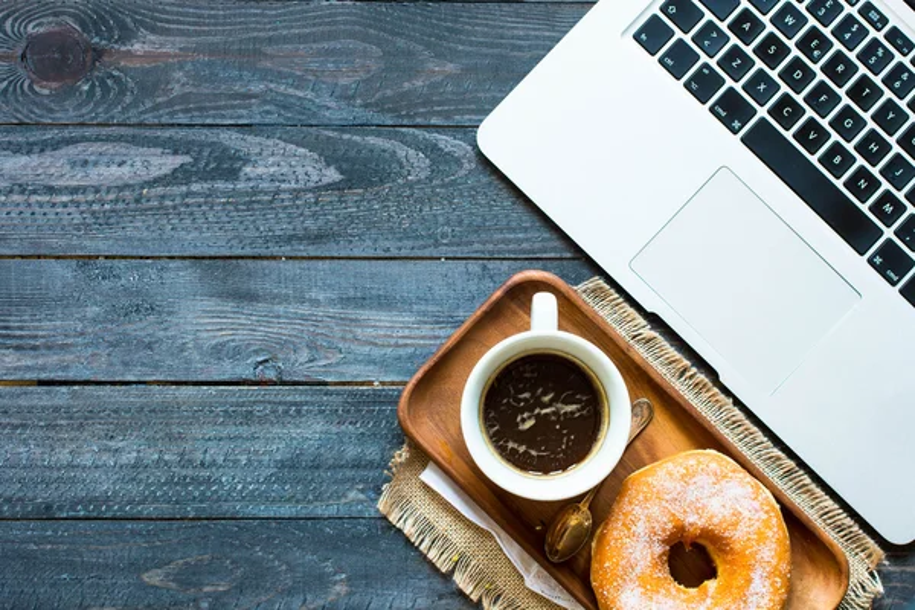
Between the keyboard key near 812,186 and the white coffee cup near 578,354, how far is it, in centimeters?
15.6 cm
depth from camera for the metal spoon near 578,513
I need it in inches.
31.0 in
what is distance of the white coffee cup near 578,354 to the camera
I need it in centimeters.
77.8 cm
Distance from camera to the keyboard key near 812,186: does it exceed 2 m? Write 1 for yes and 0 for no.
0
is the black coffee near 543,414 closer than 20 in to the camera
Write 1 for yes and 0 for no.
0
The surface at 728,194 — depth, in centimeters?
80.0 cm
